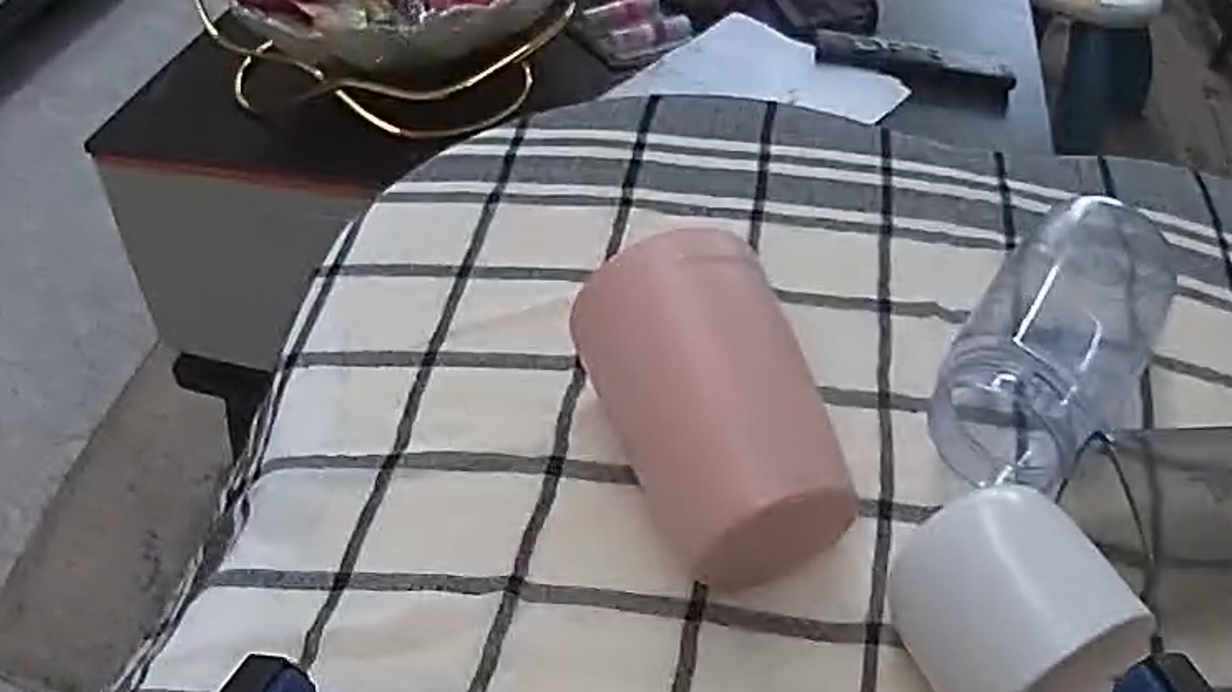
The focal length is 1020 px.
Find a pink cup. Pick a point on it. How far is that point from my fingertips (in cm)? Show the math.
Where the fingertips would meet: pixel (712, 649), depth ≈ 13.1 cm
Pink cup: pixel (684, 339), depth ≈ 33.0 cm
Forward = object depth - fingertip depth = 33.0 - 13.1 = 19.9 cm
Right of the fingertips ≈ -0.9 cm
Down from the fingertips ≈ -4.9 cm
Straight-line distance = √(forward² + right² + down²) = √(19.9² + (-0.9)² + (-4.9)²) = 20.5 cm
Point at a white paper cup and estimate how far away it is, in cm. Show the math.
Pixel: (1007, 601)
Edges: (924, 674), (1103, 555)
Apparent span = √((1103 - 924)² + (674 - 555)²) = 215 px
True span ≈ 6.4 cm
Distance from the camera = focal length · true span / apparent span = 1020 · 6.4 / 215 = 30.4 cm
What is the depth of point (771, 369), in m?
0.329
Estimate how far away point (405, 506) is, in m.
0.352
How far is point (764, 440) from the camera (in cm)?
31.3
